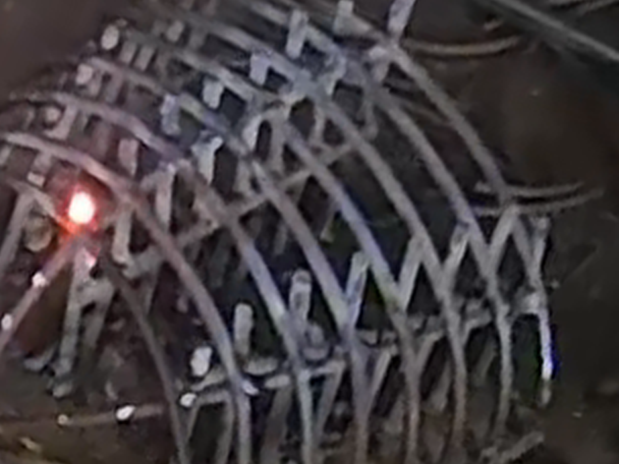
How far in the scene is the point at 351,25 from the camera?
0.503m

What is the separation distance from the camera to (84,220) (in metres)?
0.449

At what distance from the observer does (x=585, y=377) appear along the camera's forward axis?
563 millimetres

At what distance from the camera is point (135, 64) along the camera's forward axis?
0.495 metres

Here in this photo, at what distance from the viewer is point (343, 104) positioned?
48.6 cm

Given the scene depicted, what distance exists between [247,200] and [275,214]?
1.1cm

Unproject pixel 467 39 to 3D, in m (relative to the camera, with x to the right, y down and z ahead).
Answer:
(0.076, -0.094, 0.692)

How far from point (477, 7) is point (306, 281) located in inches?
11.63

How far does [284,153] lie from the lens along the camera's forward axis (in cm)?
47.9

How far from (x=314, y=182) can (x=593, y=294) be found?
0.566 ft

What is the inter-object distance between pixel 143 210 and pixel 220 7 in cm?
10.5

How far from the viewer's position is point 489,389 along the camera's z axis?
551 mm

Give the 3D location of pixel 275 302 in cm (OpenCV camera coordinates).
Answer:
(-1.1, 2.3, 44.7)

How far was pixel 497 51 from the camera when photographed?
69.4 cm

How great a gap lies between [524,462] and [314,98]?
16.1 centimetres

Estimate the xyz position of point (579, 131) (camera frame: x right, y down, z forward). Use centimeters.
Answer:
(12.3, -4.6, 65.7)

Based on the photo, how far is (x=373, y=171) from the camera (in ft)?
1.593
